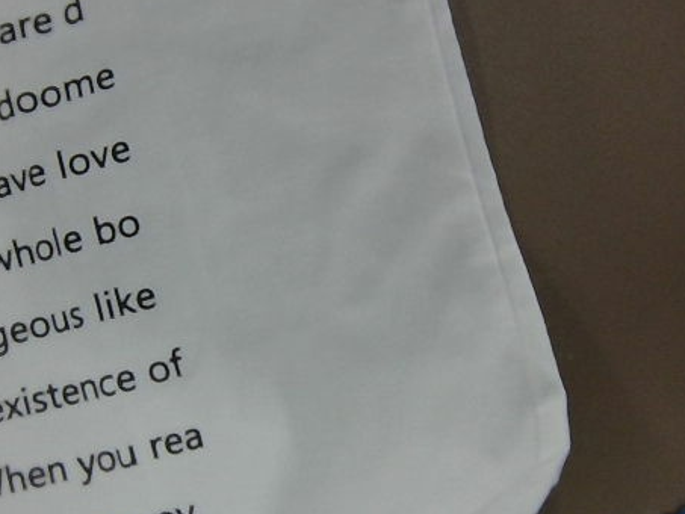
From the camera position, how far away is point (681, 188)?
7.63 inches

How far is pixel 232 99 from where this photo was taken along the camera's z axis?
20.7cm

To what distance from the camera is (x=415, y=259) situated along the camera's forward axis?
0.200 metres

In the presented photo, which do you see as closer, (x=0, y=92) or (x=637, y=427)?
(x=637, y=427)

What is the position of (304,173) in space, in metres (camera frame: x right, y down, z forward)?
(-0.011, -0.025, 0.205)

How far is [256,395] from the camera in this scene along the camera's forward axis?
0.678ft

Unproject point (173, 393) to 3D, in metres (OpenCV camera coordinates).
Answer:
(-0.051, 0.041, 0.210)

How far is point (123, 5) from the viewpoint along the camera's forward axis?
0.694ft

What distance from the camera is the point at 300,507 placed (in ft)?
0.672

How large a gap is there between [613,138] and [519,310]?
0.055m

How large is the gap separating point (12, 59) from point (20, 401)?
10.5 cm

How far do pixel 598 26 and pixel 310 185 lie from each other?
0.305ft

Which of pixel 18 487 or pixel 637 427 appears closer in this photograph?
pixel 637 427

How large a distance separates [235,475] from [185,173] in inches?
3.58

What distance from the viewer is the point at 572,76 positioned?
0.197 m

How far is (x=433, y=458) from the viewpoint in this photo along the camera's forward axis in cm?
19.9

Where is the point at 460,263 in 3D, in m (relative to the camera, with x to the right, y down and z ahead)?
(0.034, 0.002, 0.199)

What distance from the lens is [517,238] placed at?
0.200 meters

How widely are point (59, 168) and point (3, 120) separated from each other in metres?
0.023

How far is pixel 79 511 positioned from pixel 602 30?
0.687ft

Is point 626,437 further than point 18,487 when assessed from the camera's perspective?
No
